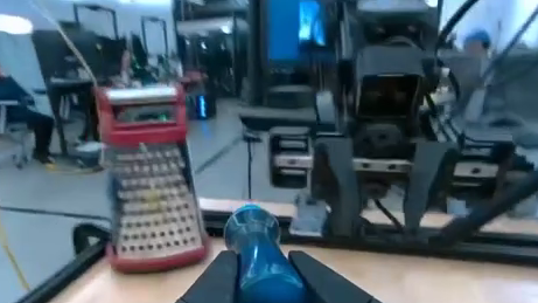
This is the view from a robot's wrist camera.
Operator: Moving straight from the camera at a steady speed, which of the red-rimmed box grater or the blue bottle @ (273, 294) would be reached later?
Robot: the red-rimmed box grater
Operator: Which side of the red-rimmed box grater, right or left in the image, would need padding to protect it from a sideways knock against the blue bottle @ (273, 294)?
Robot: right
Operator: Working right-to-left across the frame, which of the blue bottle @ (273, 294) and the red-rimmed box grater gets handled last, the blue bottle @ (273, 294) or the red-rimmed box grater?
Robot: the red-rimmed box grater
